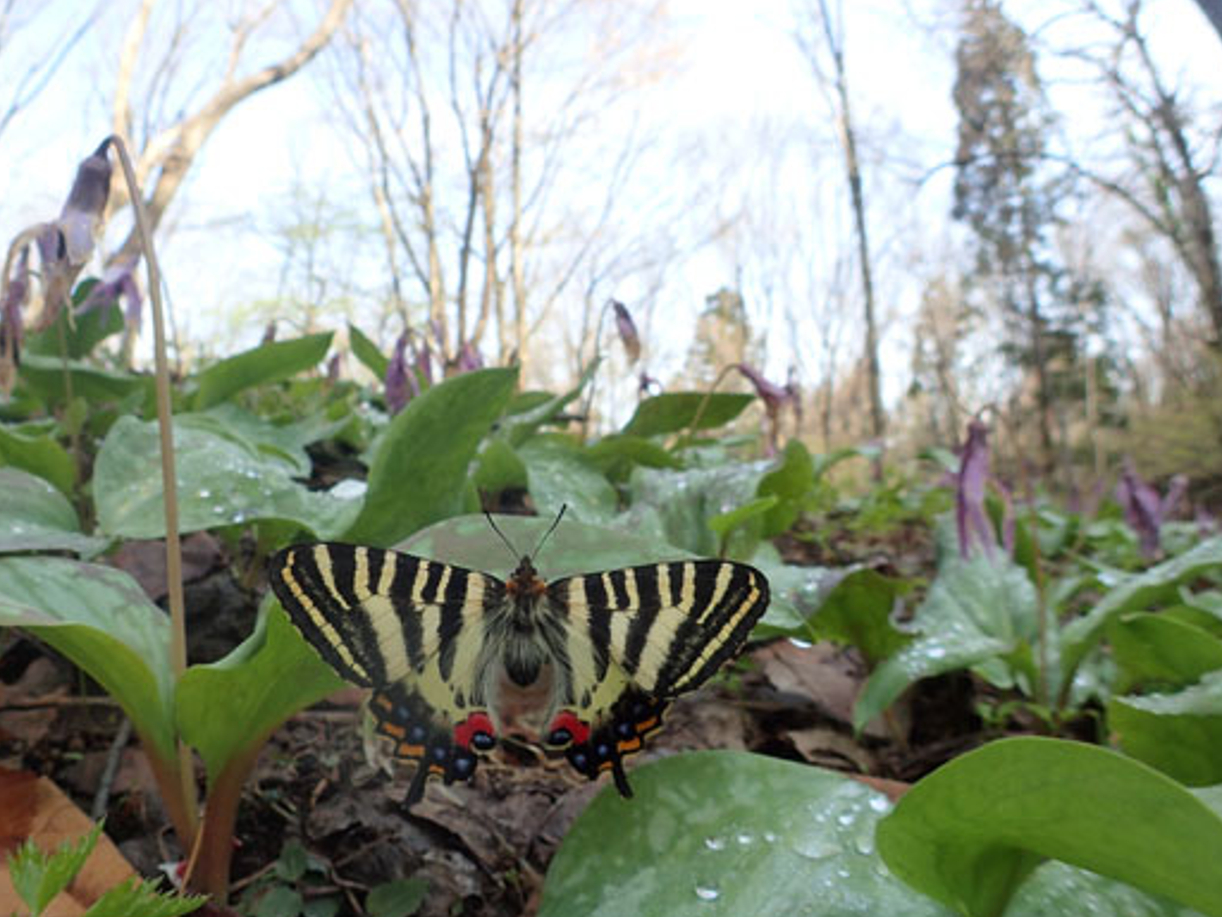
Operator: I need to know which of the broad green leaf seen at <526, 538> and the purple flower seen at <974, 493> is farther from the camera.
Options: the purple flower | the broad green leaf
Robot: the purple flower
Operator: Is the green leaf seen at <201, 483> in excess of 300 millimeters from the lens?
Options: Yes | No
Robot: No
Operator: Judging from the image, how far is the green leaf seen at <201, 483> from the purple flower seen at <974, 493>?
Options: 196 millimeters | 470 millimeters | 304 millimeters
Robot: 196 millimeters
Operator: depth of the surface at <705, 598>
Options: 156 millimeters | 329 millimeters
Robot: 156 millimeters
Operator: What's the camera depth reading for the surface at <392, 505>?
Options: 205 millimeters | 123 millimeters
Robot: 205 millimeters
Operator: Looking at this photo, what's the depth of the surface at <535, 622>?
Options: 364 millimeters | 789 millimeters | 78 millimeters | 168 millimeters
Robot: 168 millimeters
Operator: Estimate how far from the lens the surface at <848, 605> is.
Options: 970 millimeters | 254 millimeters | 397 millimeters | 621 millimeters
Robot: 254 millimeters
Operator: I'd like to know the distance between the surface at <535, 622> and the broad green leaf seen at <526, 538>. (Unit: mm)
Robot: 14 millimeters
